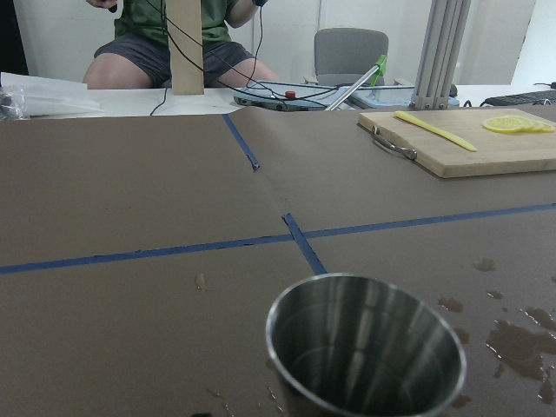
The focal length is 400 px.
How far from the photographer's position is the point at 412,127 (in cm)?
60.8

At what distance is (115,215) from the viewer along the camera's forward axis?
37.5 cm

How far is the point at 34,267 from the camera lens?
11.97 inches

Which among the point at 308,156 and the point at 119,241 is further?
the point at 308,156

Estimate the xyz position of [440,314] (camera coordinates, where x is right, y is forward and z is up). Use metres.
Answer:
(0.111, 0.277, -0.071)

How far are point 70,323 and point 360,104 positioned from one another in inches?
42.00

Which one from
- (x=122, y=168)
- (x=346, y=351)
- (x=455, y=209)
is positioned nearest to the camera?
(x=346, y=351)

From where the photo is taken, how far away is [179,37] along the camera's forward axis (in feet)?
3.81

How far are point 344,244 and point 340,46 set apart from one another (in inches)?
86.93

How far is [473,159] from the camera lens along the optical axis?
0.50 meters

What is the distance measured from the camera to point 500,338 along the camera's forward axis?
0.26 metres

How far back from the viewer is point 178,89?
1.22 m

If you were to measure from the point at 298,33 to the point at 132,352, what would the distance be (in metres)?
2.63

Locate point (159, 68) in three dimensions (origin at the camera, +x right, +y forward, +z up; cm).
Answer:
(-42.1, 142.8, 50.5)

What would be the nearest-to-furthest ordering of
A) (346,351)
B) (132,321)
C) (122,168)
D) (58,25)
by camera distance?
(346,351)
(132,321)
(122,168)
(58,25)

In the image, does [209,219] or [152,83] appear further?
[152,83]

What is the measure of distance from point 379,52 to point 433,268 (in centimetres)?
230.5

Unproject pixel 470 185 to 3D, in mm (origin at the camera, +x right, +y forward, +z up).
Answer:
(225, 474, 30)

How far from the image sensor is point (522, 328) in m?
0.27

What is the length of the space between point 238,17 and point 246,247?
59.49 inches

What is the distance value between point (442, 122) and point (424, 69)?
0.439 feet

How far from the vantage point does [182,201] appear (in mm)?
405

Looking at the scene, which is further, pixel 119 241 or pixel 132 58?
pixel 132 58
